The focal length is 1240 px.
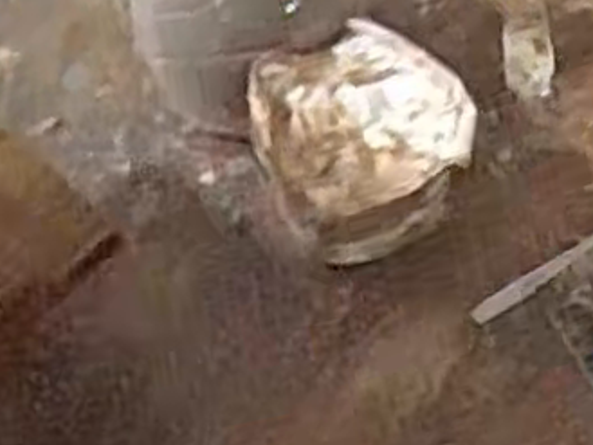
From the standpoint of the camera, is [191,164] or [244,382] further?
[191,164]

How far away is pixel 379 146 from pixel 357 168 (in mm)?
14

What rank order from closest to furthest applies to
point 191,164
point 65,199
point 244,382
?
1. point 65,199
2. point 244,382
3. point 191,164

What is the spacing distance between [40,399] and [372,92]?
168 millimetres

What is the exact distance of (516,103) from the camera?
1.739 feet

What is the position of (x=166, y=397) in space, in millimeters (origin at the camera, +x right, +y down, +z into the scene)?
(-48, 65, 471)

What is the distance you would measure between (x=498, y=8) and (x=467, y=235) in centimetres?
11.5

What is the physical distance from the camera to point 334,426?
459 millimetres

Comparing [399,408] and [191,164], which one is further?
[191,164]

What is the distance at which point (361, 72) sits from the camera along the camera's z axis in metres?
0.483

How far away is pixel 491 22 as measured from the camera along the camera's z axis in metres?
0.546

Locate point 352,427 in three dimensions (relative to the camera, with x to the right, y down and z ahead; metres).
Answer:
(0.020, 0.076, 0.459)

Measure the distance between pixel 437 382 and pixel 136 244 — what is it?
13.3 cm

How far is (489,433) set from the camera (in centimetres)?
45.7

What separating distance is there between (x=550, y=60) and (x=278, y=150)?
14.6 cm

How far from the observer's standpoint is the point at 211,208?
0.512 m

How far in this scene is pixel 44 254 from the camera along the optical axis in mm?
409

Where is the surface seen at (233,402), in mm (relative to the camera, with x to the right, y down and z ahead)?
(-23, 67, 468)

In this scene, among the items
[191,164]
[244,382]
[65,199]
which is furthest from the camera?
[191,164]

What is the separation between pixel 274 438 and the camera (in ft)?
1.504

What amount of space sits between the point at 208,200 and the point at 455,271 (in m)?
0.105

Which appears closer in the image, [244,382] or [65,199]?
[65,199]

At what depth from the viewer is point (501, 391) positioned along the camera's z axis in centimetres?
46.5
